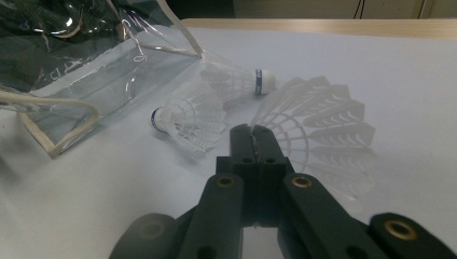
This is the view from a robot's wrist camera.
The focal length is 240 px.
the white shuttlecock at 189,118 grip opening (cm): 5.8
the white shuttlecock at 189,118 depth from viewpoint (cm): 21.8
